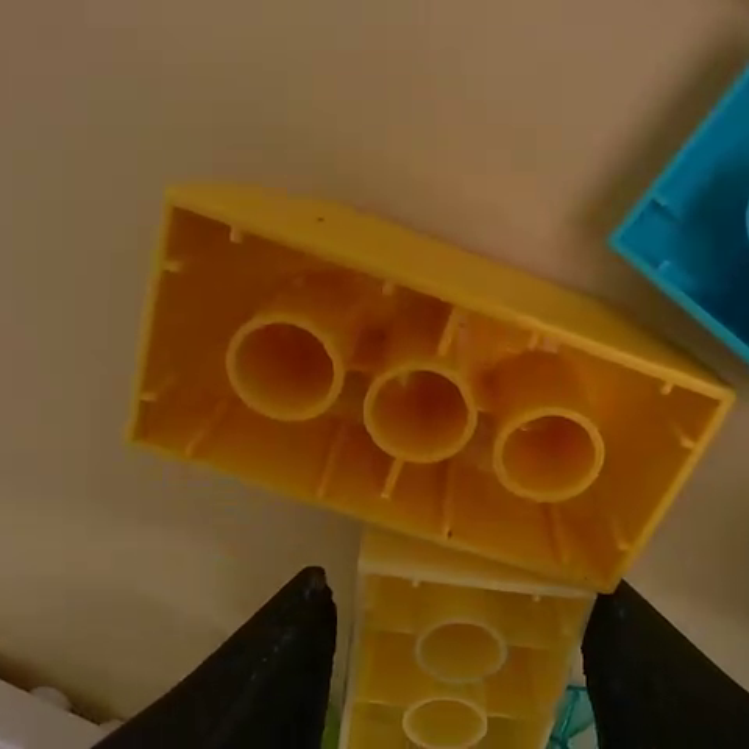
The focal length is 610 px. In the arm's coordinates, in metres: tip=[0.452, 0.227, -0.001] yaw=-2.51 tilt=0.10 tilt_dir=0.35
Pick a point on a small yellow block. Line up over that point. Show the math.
Small yellow block: pixel (386, 687)
Going straight down, the gripper lands at: (453, 601)
Gap right in the image ≈ -0.010 m
Gap up in the image ≈ -0.008 m
Image right, in the arm's axes = (cos(yaw), sin(yaw)) = (cos(-2.51), sin(-2.51)) = (-0.807, -0.590)
Image up, in the arm's axes = (-sin(yaw), cos(yaw)) = (0.590, -0.807)
Move = gap right · image right + gap up · image up = -0.010 · (-0.807, -0.590) + (-0.008) · (0.590, -0.807) = (0.003, 0.012) m
Target = tip + move = (0.452, 0.227) + (0.003, 0.012) = (0.455, 0.239) m
Length of the move = √(0.003² + 0.012²) = 0.012 m
Already lined up (within 0.02 m)? 0.012 < 0.02, so yes
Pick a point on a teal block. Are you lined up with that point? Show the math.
Teal block: pixel (718, 188)
Going straight down, the gripper lands at: (453, 601)
Gap right in the image ≈ 0.031 m
Gap up in the image ≈ 0.061 m
Image right, in the arm's axes = (cos(yaw), sin(yaw)) = (cos(-2.51), sin(-2.51)) = (-0.807, -0.590)
Image up, in the arm's axes = (-sin(yaw), cos(yaw)) = (0.590, -0.807)
Move = gap right · image right + gap up · image up = 0.031 · (-0.807, -0.590) + 0.061 · (0.590, -0.807) = (0.011, -0.068) m
Target = tip + move = (0.452, 0.227) + (0.011, -0.068) = (0.463, 0.159) m
Length of the move = √(0.011² + (-0.068)²) = 0.069 m
Lined up (within 0.02 m)? 0.069 ≥ 0.02, so no
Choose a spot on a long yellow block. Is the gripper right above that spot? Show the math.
Long yellow block: pixel (408, 262)
Going straight down, the gripper lands at: (453, 601)
Gap right in the image ≈ -0.005 m
Gap up in the image ≈ 0.054 m
Image right, in the arm's axes = (cos(yaw), sin(yaw)) = (cos(-2.51), sin(-2.51)) = (-0.807, -0.590)
Image up, in the arm's axes = (-sin(yaw), cos(yaw)) = (0.590, -0.807)
Move = gap right · image right + gap up · image up = -0.005 · (-0.807, -0.590) + 0.054 · (0.590, -0.807) = (0.036, -0.041) m
Target = tip + move = (0.452, 0.227) + (0.036, -0.041) = (0.488, 0.186) m
Length of the move = √(0.036² + (-0.041)²) = 0.055 m
Lined up (within 0.02 m)? 0.055 ≥ 0.02, so no
